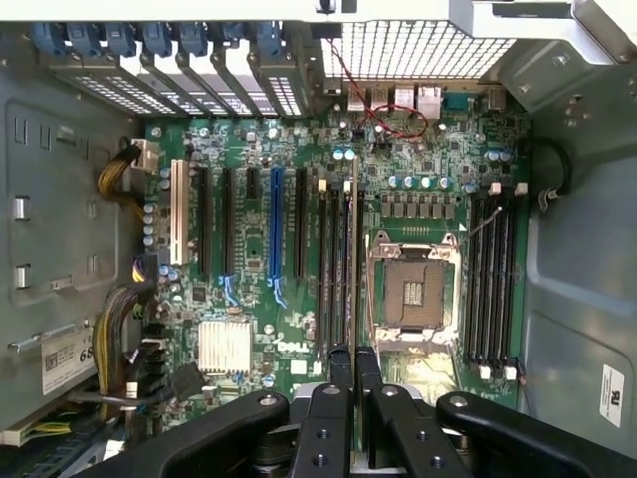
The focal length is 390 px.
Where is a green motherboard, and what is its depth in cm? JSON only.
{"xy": [302, 206], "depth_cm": 32.6}
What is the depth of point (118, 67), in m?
0.223
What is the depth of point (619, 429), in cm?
21.0
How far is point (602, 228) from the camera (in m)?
0.228
